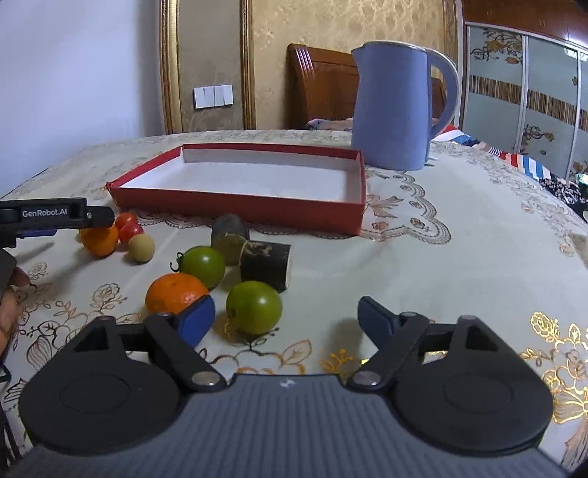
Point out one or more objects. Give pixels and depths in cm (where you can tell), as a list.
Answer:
- blue kettle (391, 107): 40.0 cm
- small beige ball (142, 248): 21.8 cm
- green tomato (254, 307): 14.7 cm
- box (239, 210)

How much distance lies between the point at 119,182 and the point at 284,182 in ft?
0.764

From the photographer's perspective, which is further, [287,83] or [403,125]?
[287,83]

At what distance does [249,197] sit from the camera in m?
0.259

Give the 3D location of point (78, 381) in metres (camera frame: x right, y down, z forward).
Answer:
(-0.049, 0.035, 0.044)

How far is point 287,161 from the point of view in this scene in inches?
16.71

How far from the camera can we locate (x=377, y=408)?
0.046 m

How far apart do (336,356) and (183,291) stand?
0.321 ft

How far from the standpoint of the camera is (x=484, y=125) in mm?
2548

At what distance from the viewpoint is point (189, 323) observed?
0.102 metres

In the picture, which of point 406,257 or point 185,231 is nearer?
point 406,257

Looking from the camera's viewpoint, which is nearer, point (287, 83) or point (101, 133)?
point (101, 133)

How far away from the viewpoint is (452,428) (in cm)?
3.5

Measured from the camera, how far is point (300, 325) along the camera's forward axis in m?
0.166

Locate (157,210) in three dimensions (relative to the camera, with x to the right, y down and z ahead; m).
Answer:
(-0.155, -0.027, 0.304)

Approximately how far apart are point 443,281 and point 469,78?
3.728m

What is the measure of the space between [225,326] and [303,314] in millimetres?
51

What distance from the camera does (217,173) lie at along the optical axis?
411 millimetres
